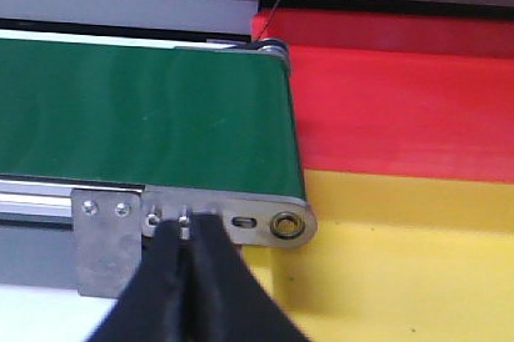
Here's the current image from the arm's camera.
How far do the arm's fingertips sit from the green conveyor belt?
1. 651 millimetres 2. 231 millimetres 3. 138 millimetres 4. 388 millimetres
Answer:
2. 231 millimetres
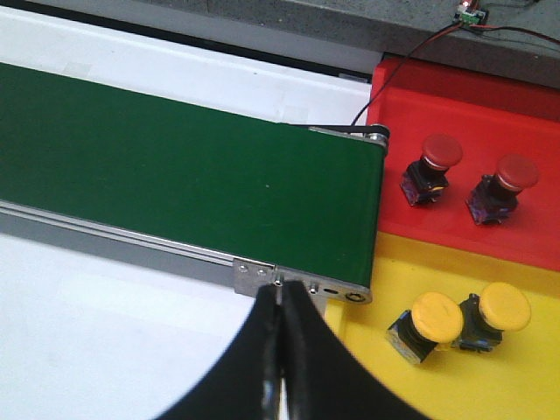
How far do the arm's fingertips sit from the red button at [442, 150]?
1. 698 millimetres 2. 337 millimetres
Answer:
2. 337 millimetres
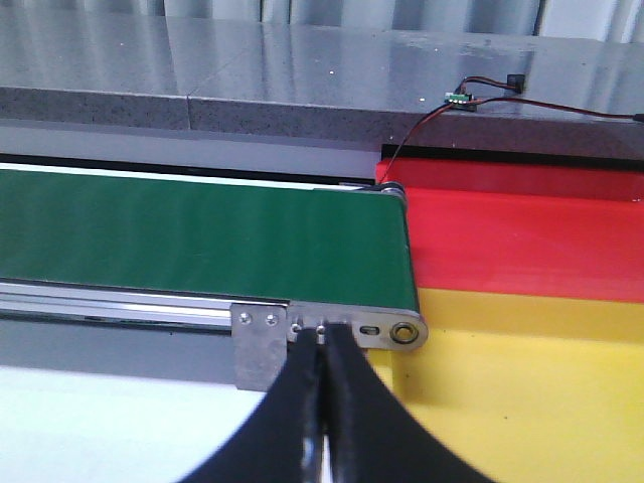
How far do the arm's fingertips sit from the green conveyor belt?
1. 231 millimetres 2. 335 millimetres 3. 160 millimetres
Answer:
1. 231 millimetres
